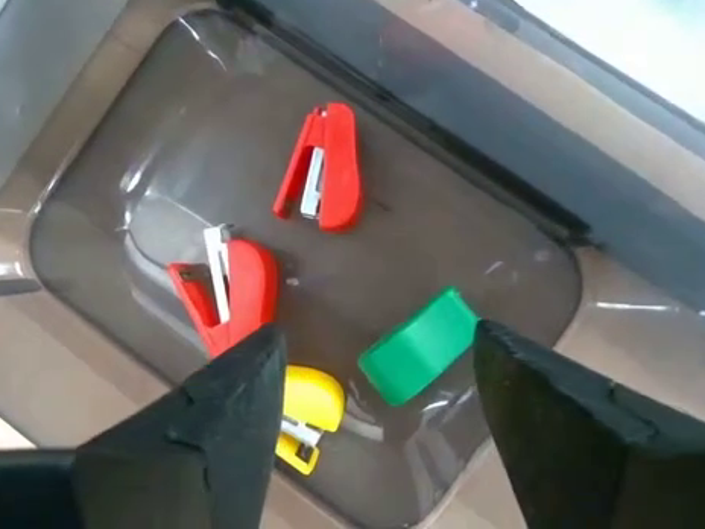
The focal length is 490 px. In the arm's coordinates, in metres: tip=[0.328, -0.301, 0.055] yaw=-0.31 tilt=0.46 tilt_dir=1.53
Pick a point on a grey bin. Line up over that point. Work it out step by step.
Grey bin: pixel (117, 163)
Going straight down, the gripper lands at: (391, 328)
Gap right in the image ≈ -0.098 m
Gap up in the image ≈ 0.057 m
Image right, in the arm's axes = (cos(yaw), sin(yaw)) = (cos(-0.31), sin(-0.31)) = (0.952, -0.305)
Image up, in the arm's axes = (-sin(yaw), cos(yaw)) = (0.305, 0.952)
Move = gap right · image right + gap up · image up = -0.098 · (0.952, -0.305) + 0.057 · (0.305, 0.952) = (-0.076, 0.084) m
New position = tip + move = (0.328, -0.301) + (-0.076, 0.084) = (0.252, -0.217) m
Distance to move = √((-0.076)² + 0.084²) = 0.113 m
Lined up to begin with (within 0.02 m)? 0.113 ≥ 0.02, so no
